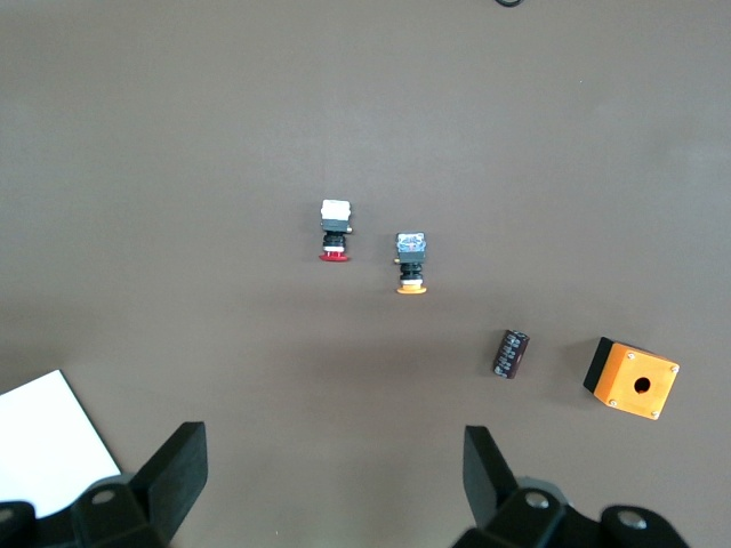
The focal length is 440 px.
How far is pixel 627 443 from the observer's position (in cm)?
63.1

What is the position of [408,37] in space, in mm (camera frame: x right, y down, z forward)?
(51, -303, 557)

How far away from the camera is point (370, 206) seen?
0.589 meters

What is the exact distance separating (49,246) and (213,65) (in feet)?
1.094

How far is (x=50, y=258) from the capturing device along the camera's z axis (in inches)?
23.82

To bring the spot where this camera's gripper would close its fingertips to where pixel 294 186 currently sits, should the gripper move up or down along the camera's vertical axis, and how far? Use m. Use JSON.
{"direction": "up", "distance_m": 0.178}

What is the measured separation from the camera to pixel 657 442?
630 millimetres

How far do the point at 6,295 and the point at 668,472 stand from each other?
0.979 meters

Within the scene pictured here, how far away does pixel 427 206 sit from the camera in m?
0.588

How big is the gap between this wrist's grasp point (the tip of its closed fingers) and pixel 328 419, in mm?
494

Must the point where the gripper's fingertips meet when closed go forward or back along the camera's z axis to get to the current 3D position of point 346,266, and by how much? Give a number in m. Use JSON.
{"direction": "forward", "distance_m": 0.438}

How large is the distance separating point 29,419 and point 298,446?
342 millimetres

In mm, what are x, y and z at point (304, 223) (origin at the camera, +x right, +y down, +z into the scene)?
(-86, -71, 594)

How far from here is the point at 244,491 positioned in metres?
0.651

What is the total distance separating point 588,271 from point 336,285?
343 millimetres

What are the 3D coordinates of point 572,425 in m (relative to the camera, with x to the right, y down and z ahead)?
(0.293, 0.214, 0.628)

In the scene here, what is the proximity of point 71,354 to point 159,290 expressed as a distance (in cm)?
16.3

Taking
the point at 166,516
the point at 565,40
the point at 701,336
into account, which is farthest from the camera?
the point at 701,336

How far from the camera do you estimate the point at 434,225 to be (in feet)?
1.940

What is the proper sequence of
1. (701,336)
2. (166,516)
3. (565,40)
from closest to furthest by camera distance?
1. (166,516)
2. (565,40)
3. (701,336)

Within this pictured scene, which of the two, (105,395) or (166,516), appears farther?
(105,395)

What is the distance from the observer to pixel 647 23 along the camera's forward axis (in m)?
0.550

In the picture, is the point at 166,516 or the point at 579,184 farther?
the point at 579,184

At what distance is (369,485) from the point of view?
64.7 centimetres

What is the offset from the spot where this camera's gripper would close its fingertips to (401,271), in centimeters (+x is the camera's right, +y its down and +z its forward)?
(5.5, -6.6, 43.5)

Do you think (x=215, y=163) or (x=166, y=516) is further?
(x=215, y=163)

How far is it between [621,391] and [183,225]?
611 mm
